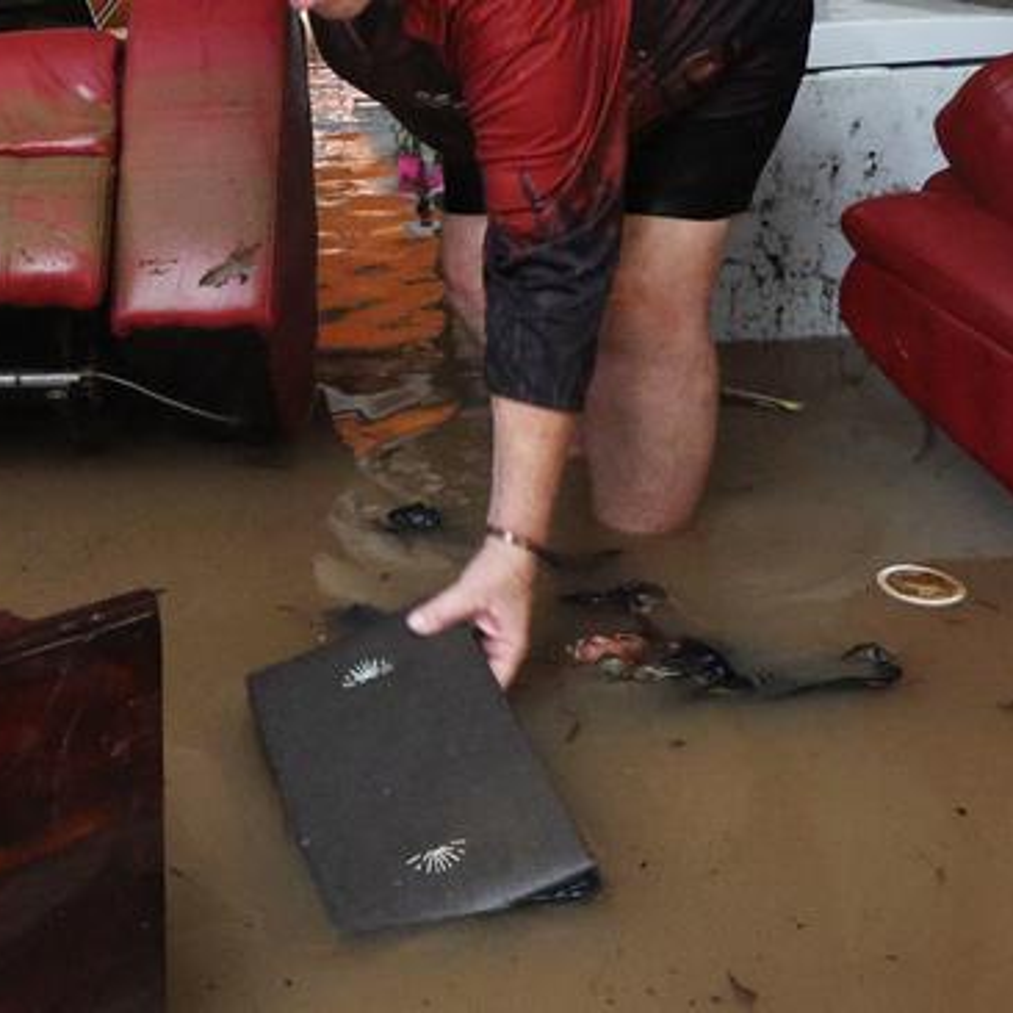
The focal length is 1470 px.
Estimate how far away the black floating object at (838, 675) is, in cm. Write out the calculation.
Endpoints: (650, 666), (903, 673)
True span: about 26.9 cm
Span in pixels = sqrt((903 - 650)^2 + (673 - 666)^2) = 253 px
Depth = focal length * true span / span in pixels = 1470 * 26.9 / 253 = 156.3 cm
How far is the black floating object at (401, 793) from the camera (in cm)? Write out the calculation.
Endpoints: (357, 625), (485, 915)
True span: about 27.4 cm
Span in pixels = sqrt((485 - 357)^2 + (915 - 625)^2) = 317 px
Depth = focal length * true span / span in pixels = 1470 * 27.4 / 317 = 127.1 cm
